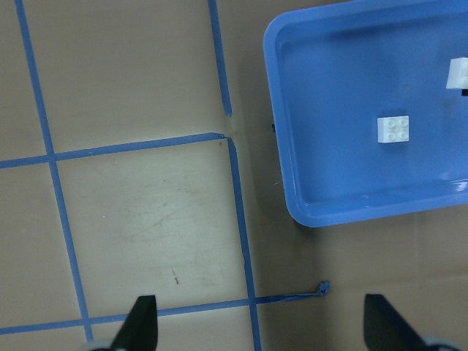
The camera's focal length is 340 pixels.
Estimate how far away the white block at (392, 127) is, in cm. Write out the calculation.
Physical size ≈ 3.1 cm
Edges: (392, 117), (394, 142)
Apparent size = √((394 - 392)² + (142 - 117)²) = 25 px
Distance = focal length × physical size / apparent size = 340 × 3.1 / 25 = 42.2 cm
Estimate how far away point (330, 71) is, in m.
0.437
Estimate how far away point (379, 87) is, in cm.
44.1
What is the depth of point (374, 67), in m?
0.437
